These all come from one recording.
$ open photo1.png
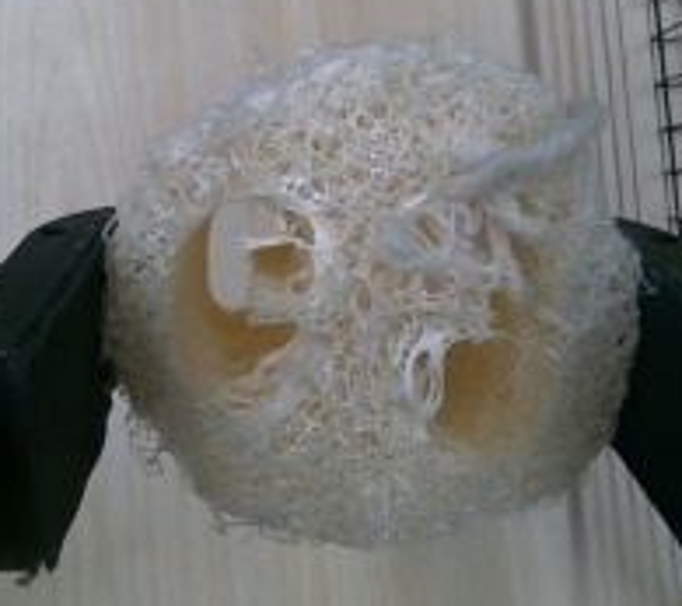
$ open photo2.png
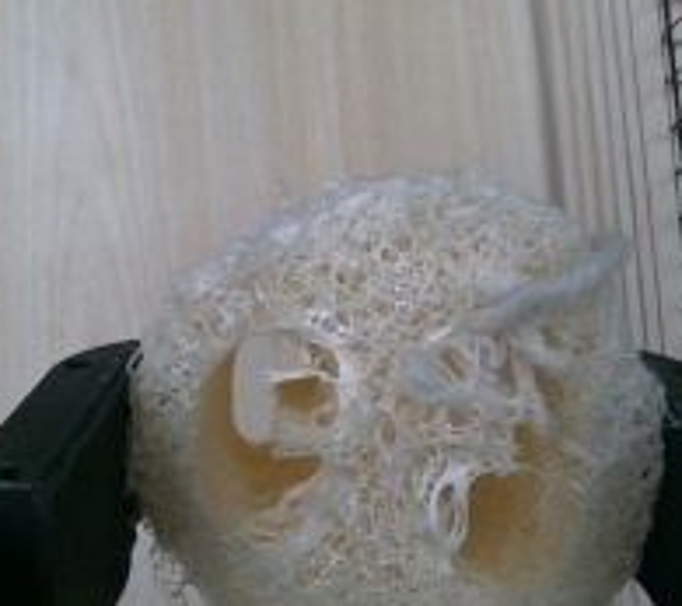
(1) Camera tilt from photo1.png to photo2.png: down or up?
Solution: Up.
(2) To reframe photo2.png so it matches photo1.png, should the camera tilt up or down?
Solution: Down.
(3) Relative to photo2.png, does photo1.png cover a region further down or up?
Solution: Down.
